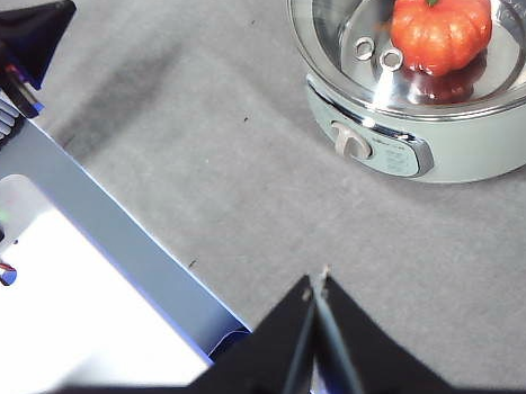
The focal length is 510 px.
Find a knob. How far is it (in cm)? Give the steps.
Pixel: (350, 143)
Endpoints: (331, 126), (364, 159)
Apparent span = √((364 - 331)² + (159 - 126)²) = 47 px
Physical span ≈ 3.8 cm
Depth = focal length × physical span / apparent span = 510 × 3.8 / 47 = 41.2 cm
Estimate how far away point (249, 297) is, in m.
0.46
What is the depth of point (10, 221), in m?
0.55
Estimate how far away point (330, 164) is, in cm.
49.1
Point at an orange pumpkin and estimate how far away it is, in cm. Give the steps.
Pixel: (440, 28)
Endpoints: (390, 31), (492, 24)
Apparent span = √((492 - 390)² + (31 - 24)²) = 102 px
Physical span ≈ 7.8 cm
Depth = focal length × physical span / apparent span = 510 × 7.8 / 102 = 39.0 cm
